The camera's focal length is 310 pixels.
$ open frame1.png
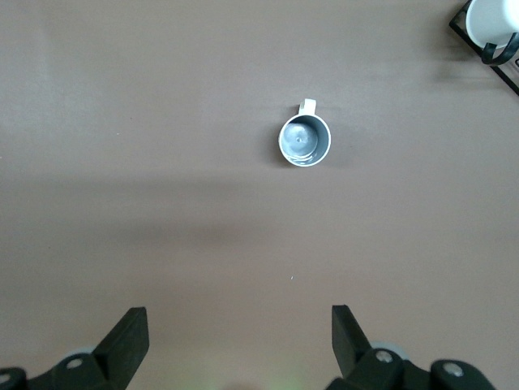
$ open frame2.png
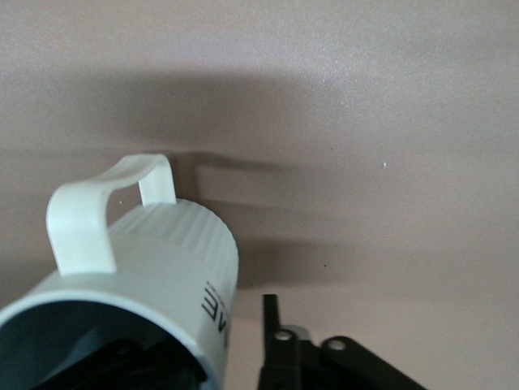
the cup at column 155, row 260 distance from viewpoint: 0.109 m
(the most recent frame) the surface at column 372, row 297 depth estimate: 0.193 m
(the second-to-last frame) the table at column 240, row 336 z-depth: 0.665 m
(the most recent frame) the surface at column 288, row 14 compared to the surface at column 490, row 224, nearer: the surface at column 288, row 14
